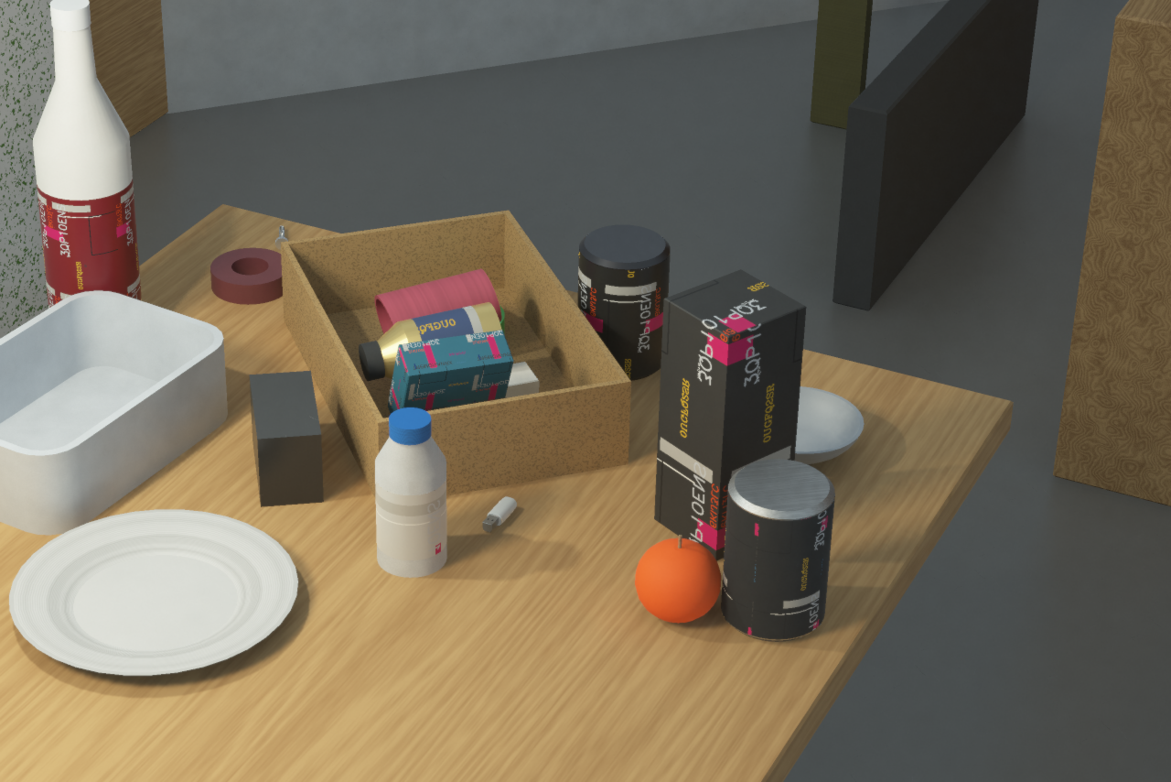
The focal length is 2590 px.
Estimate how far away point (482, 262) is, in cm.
222.6
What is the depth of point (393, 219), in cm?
440.9
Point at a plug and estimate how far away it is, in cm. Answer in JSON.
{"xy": [499, 514], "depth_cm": 193.1}
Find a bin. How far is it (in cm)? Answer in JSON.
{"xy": [86, 385], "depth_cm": 209.0}
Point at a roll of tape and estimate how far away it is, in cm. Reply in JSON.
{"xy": [247, 276], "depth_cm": 222.1}
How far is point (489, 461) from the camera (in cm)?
196.7
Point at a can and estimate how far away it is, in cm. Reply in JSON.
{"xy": [777, 549], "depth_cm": 177.4}
